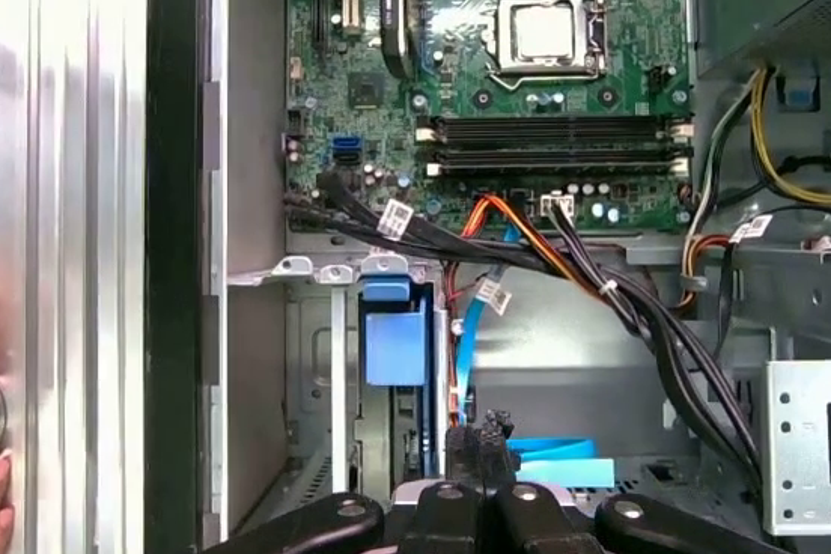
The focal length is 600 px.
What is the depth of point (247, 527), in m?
0.268
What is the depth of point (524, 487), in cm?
11.6
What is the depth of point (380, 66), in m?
0.363
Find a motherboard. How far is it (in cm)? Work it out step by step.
Location: (488, 14)
Opposite edges: (289, 40), (685, 40)
Size in pixels = 685 - 289 = 396 px
Actual size ≈ 24.1 cm
Distance = focal length * actual size / size in pixels = 600 * 24.1 / 396 = 36.5 cm
